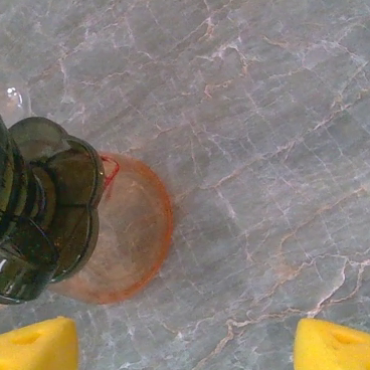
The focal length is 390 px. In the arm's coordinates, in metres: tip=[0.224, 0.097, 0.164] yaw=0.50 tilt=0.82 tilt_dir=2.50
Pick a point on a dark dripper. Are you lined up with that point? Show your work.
Dark dripper: at (10, 213)
Going straight down, the gripper lands at: (292, 315)
Gap right in the image ≈ -0.076 m
Gap up in the image ≈ 0.038 m
Image right, in the arm's axes = (cos(yaw), sin(yaw)) = (cos(0.50), sin(0.50)) = (0.878, 0.479)
Image up, in the arm's axes = (-sin(yaw), cos(yaw)) = (-0.479, 0.878)
Move = gap right × image right + gap up × image up = -0.076 × (0.878, 0.479) + 0.038 × (-0.479, 0.878) = (-0.085, -0.003) m
Target = tip + move = (0.224, 0.097) + (-0.085, -0.003) = (0.139, 0.094) m
Length of the move = √((-0.085)² + (-0.003)²) = 0.085 m
Lined up (within 0.02 m)? 0.085 ≥ 0.02, so no
